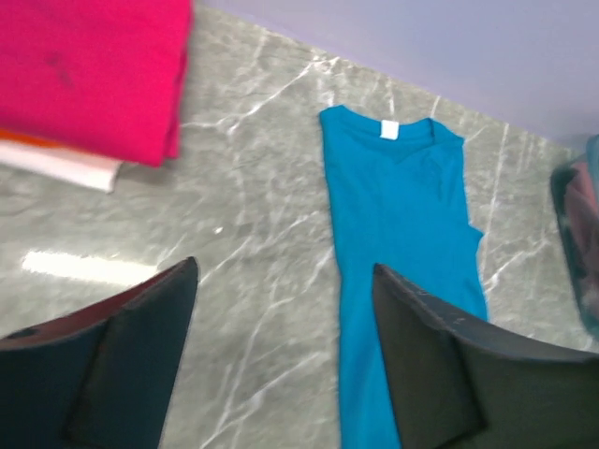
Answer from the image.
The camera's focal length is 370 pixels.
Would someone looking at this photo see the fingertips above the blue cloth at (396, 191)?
No.
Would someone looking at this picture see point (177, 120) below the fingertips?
No.
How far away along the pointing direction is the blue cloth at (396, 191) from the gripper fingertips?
Approximately 268 millimetres.
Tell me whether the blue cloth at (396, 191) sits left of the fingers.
No.
